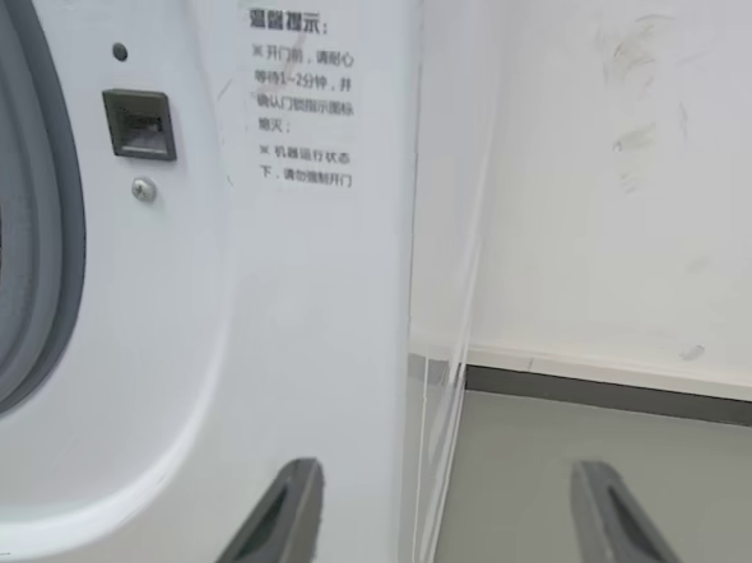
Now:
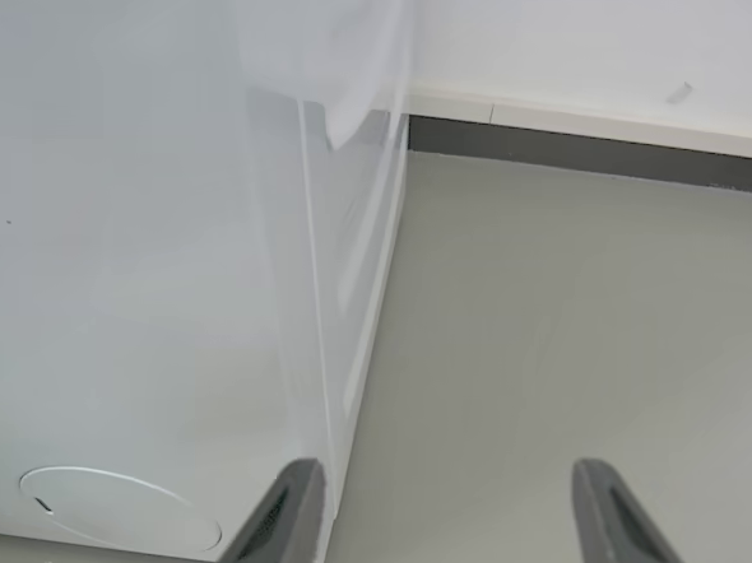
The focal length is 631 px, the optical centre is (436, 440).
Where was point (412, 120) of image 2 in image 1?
[467, 368]
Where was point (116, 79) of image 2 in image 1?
[330, 465]
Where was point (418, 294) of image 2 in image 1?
[473, 517]
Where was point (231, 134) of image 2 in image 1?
[392, 494]
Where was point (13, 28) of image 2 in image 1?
[276, 440]
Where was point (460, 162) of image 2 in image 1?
[507, 400]
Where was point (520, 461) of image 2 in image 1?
out of view
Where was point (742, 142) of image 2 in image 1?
[748, 390]
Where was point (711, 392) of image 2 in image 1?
out of view
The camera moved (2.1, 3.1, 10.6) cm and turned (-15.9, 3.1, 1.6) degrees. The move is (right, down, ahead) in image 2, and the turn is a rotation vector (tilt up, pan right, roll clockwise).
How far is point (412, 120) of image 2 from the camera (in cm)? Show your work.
In image 1: (467, 368)
Lens distortion: small
Corrected for the turn = (467, 368) rotated by (15.9, -3.1, -1.6) degrees = (429, 180)
Shift in y = 180 - 120 = 60 px
Pixels from centre = 180 - 440 = -260 px
Depth = (focal length · move down - pixels from centre · move ahead) / shift = (631 · 3.1 - (-260) · 10.6) / 60 = (1956.1 - (-2756)) / 60 = 4712.1 / 60 = 78.5 cm
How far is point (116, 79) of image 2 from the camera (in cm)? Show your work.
In image 1: (330, 465)
Lens distortion: small
Corrected for the turn = (330, 465) rotated by (15.9, -3.1, -1.6) degrees = (289, 290)
Shift in y = 290 - 79 = 211 px
Pixels from centre = 290 - 440 = -150 px
Depth = (focal length · move down - pixels from centre · move ahead) / shift = (631 · 3.1 - (-150) · 10.6) / 211 = (1956.1 - (-1590)) / 211 = 3546.1 / 211 = 16.8 cm
